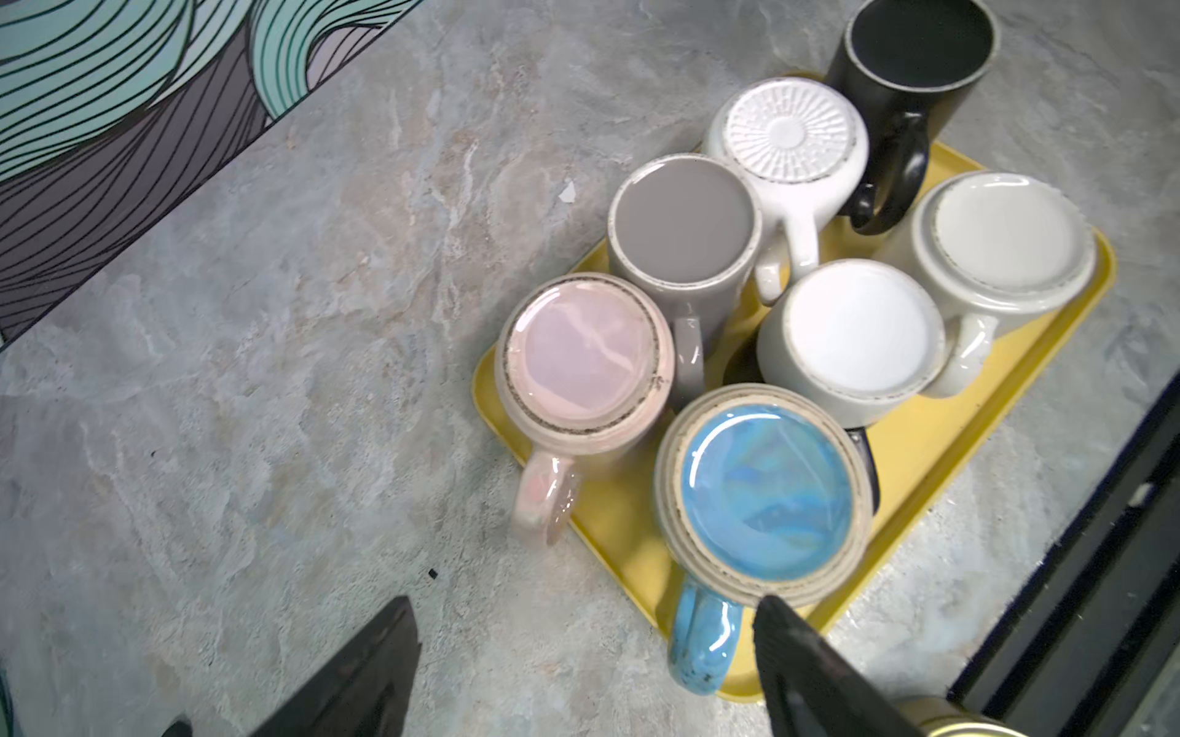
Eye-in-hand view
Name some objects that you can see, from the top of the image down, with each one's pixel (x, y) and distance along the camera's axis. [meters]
1. black mug: [906, 66], 0.234 m
2. white mug: [800, 144], 0.239 m
3. gray mug: [685, 230], 0.206 m
4. white mug: [996, 253], 0.212 m
5. white mug: [857, 339], 0.189 m
6. white mug: [584, 363], 0.189 m
7. yellow tray: [918, 448], 0.264 m
8. blue mug: [759, 492], 0.167 m

